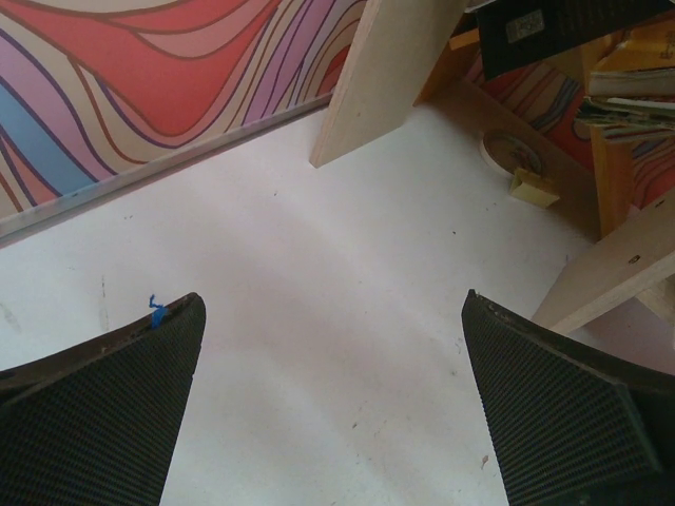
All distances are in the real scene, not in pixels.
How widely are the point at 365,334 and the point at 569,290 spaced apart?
184mm

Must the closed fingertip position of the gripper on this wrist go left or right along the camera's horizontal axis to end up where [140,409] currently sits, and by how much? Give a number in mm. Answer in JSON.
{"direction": "left", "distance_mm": 47}

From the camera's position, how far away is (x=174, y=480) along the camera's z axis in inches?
8.88

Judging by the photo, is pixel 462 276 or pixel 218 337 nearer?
pixel 218 337

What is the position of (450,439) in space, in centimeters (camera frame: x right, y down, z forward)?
(7.9, 13.1, 28.9)

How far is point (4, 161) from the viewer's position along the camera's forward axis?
29.8 centimetres

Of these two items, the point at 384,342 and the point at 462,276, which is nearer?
the point at 384,342

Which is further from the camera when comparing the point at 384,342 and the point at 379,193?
the point at 379,193

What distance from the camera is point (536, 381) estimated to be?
94mm

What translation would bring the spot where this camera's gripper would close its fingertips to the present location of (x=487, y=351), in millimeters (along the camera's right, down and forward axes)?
(47, 12, -25)

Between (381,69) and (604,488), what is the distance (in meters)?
0.34

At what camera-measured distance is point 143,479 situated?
0.339 ft

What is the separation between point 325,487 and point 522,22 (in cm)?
41.5

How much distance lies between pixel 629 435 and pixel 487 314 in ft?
0.20

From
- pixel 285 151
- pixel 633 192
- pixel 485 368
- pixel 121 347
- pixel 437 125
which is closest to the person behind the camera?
pixel 121 347

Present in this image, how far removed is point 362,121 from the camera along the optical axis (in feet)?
1.32

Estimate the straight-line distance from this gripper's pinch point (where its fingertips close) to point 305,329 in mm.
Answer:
159

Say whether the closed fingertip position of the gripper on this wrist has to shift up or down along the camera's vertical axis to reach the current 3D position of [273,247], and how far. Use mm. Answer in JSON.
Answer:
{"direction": "up", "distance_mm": 22}

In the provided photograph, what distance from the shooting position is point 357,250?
14.21 inches

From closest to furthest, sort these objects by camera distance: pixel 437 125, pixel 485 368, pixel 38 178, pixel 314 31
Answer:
pixel 485 368
pixel 38 178
pixel 314 31
pixel 437 125

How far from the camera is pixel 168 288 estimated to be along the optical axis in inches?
11.32

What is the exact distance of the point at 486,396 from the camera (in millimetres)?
126

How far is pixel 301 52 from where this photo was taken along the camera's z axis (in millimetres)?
462

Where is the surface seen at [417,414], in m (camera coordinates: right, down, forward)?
(0.056, 0.115, 0.292)

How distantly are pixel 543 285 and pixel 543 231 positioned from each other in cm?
8.0

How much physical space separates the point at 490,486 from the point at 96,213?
1.112ft

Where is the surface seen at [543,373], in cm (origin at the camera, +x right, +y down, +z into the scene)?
(4.6, 2.7, 9.1)
